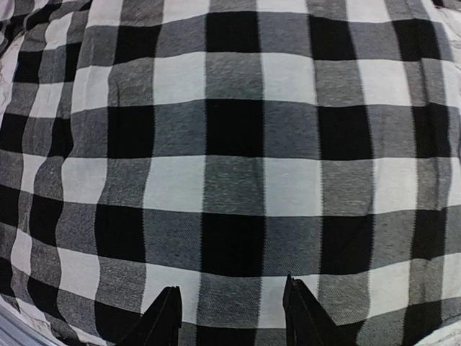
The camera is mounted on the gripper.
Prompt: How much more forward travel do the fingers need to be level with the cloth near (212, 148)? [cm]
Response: 9.5 cm.

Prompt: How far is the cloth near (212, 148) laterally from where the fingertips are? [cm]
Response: 0.9 cm to the left.

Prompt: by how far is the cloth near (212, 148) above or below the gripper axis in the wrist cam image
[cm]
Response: 2.9 cm up.

